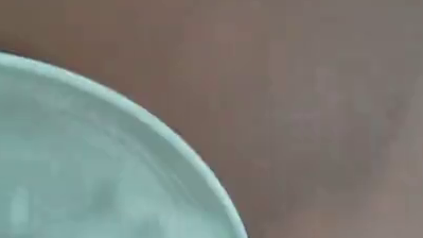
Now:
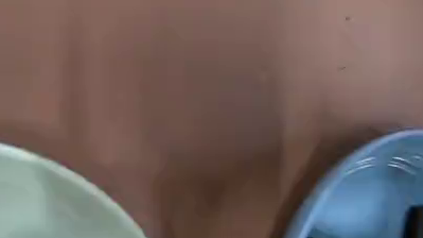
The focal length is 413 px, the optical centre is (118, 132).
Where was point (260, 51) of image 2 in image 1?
out of view
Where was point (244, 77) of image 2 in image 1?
out of view
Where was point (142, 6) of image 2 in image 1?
out of view
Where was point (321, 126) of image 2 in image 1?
out of view
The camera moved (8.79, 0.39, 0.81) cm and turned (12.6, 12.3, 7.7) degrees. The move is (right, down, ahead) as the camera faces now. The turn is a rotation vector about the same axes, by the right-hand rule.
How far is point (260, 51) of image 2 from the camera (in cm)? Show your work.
Same point in image 1: out of view, so can't triangulate
Depth by eye ~ 20.2 cm
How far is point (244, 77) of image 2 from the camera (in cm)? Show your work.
Same point in image 1: out of view, so can't triangulate
Depth by eye ~ 19.9 cm
